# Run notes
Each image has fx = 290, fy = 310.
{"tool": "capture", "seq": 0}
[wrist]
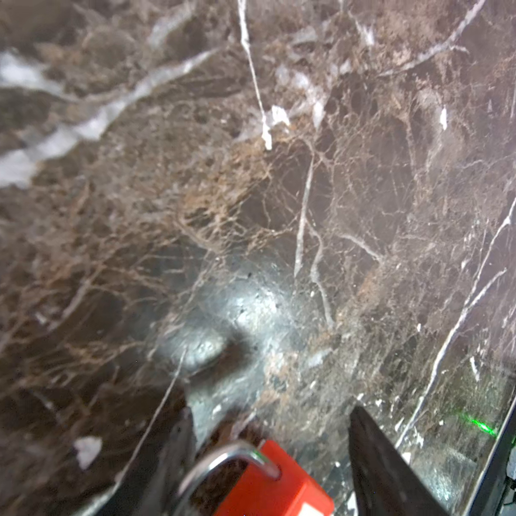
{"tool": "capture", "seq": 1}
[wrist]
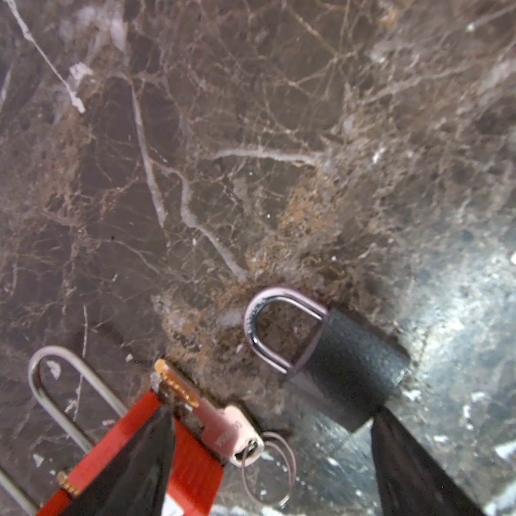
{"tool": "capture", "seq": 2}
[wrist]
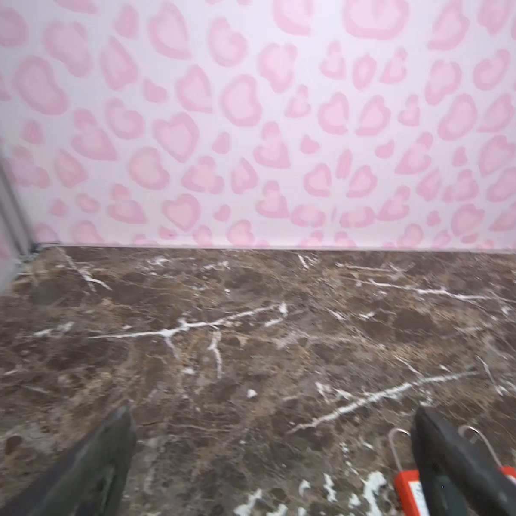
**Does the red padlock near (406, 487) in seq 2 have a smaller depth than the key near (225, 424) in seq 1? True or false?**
False

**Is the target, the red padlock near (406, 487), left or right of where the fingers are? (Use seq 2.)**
Right

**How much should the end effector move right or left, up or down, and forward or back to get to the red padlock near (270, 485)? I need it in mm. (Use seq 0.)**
1 mm right, 25 mm down and 4 mm back

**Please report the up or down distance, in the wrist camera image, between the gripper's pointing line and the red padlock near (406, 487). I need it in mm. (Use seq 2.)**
207 mm down

